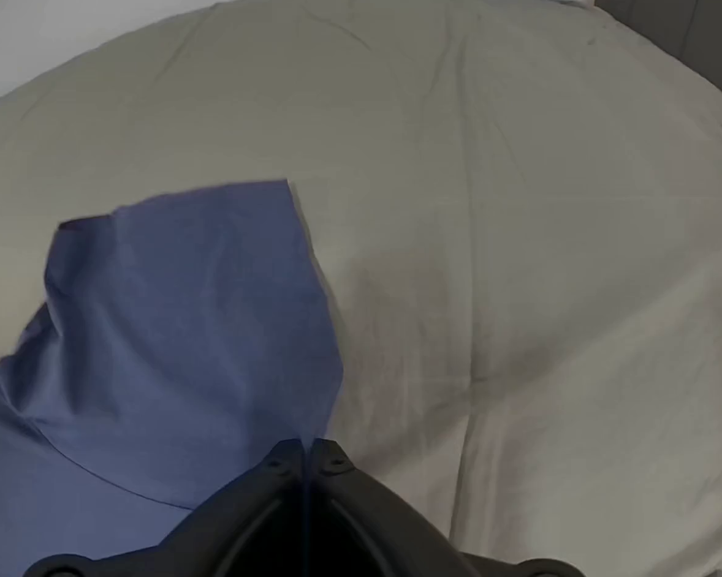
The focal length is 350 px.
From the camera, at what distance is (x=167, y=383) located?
0.153m

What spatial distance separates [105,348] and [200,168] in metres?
0.145

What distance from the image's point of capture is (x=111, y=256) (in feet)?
0.612

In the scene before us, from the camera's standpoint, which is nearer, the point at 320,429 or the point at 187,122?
the point at 320,429

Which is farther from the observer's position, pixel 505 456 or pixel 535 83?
pixel 535 83

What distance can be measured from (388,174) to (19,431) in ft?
0.986

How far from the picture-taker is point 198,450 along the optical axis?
14.1cm

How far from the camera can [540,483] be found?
129 mm

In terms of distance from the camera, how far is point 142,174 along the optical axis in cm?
23.1

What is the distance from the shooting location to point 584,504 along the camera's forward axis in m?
0.121

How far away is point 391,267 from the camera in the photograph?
0.594ft

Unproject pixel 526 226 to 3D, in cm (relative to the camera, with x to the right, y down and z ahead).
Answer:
(9.9, -3.6, 19.1)

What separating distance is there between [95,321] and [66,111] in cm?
39.9

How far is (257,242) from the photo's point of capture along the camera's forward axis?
187mm

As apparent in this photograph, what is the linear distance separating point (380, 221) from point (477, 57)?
0.818 feet

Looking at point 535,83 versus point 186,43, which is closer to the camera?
point 535,83

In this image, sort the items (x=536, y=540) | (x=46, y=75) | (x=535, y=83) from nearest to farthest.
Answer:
(x=536, y=540) < (x=535, y=83) < (x=46, y=75)

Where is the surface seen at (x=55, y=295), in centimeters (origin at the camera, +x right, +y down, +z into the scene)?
(-20.1, 0.3, 17.0)

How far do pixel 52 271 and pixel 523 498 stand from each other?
31.5cm

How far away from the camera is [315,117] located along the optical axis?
248 millimetres

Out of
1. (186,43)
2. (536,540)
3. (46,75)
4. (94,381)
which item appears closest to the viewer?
(536,540)

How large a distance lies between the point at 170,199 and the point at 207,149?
5.8 centimetres

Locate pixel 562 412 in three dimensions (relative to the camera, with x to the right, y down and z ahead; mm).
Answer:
(97, 57, 143)
